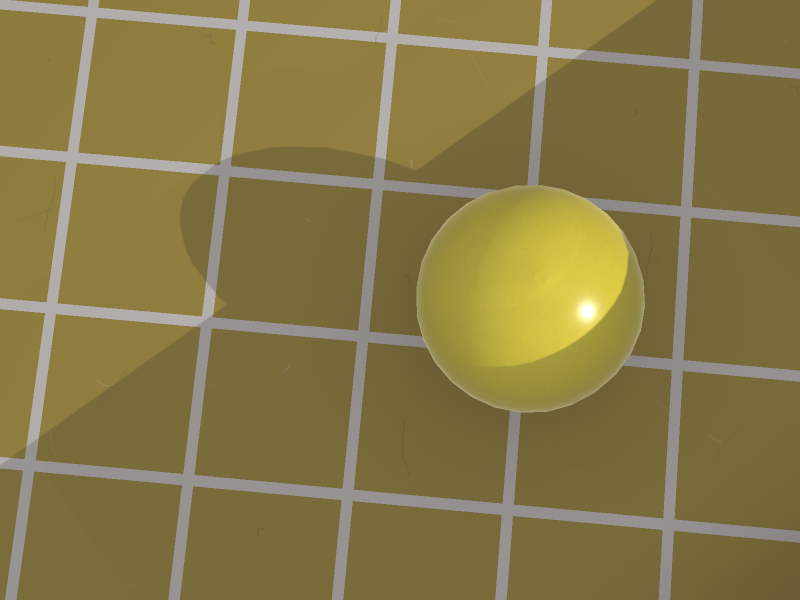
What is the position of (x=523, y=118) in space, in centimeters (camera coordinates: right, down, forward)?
(3.4, -5.1, 36.2)

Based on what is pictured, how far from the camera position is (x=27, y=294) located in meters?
0.354

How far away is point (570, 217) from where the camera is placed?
0.305 metres

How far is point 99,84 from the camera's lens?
364mm

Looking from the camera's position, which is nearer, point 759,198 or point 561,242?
point 561,242

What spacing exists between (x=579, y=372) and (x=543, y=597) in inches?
2.78

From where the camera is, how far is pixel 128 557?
0.342 metres

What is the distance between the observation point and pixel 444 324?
0.307 meters

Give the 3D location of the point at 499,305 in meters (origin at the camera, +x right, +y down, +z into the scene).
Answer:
(0.023, 0.001, 0.298)

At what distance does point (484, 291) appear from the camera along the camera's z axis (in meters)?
0.299

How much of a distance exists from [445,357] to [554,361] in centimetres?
2.8

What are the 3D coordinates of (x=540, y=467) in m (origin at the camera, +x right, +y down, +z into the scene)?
(0.037, 0.045, 0.346)

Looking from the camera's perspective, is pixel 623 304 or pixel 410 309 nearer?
pixel 623 304

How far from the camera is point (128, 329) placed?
0.352 meters

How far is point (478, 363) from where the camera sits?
305 millimetres

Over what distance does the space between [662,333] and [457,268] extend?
0.250ft

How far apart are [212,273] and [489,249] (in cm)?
9.0

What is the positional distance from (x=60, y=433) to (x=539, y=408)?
0.423ft

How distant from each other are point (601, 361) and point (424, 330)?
0.044m

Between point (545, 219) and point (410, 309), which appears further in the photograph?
point (410, 309)

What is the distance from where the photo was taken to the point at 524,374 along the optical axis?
30.3 cm
